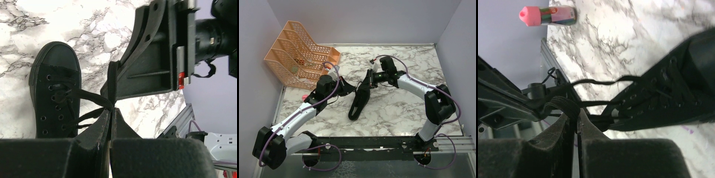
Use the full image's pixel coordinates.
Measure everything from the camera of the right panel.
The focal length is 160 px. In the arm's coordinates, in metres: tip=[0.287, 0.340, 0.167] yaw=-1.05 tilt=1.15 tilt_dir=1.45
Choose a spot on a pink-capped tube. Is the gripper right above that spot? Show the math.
Pink-capped tube: at (549, 15)
Where the gripper would land: (647, 93)
Error right in the picture ≈ -0.266 m
Error up in the picture ≈ 0.119 m
Picture right, in the arm's axes = (cos(yaw), sin(yaw)) = (cos(-1.05), sin(-1.05)) = (0.498, -0.867)
Picture up, in the arm's axes = (-sin(yaw), cos(yaw)) = (0.867, 0.498)
Move = error right × picture right + error up × picture up = -0.266 × (0.498, -0.867) + 0.119 × (0.867, 0.498) = (-0.029, 0.290) m
Goal = tip + move = (0.287, 0.340) + (-0.029, 0.290) = (0.258, 0.630) m
Distance to move = √((-0.029)² + 0.290²) = 0.291 m
Lined up (within 0.02 m)? 0.291 ≥ 0.02, so no
